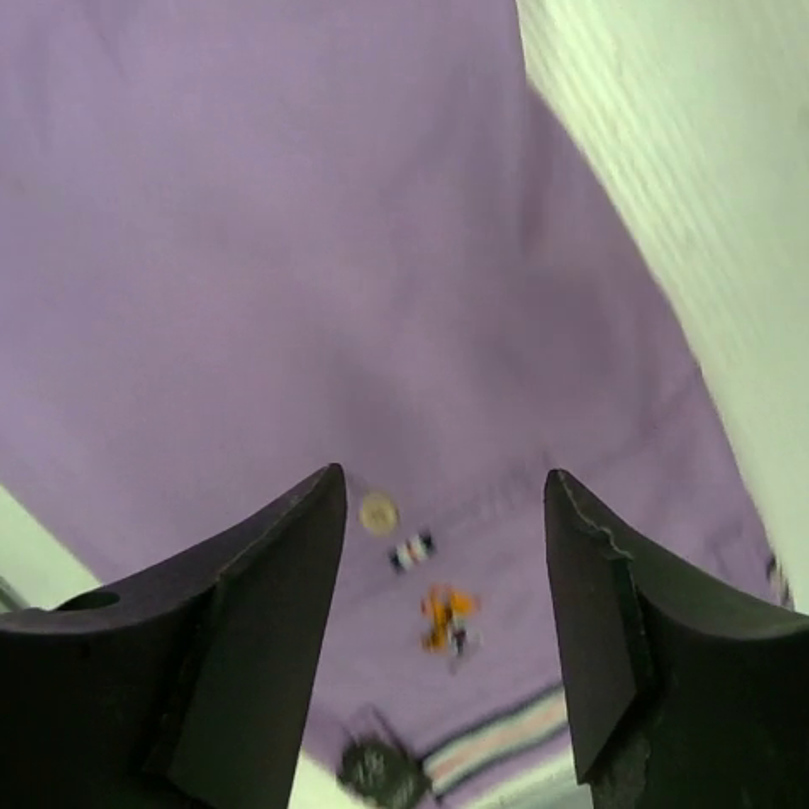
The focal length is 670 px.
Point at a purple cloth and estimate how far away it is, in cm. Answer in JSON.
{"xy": [258, 239], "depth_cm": 23.2}
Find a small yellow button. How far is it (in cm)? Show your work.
Pixel: (379, 516)
Edges: (379, 492), (379, 535)
Size in pixels = 535 - 492 = 43 px
Physical size ≈ 1.6 cm
Distance from the camera = focal length · physical size / size in pixels = 670 · 1.6 / 43 = 24.9 cm
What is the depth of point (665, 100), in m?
0.209
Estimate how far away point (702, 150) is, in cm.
21.2
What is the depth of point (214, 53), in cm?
21.3
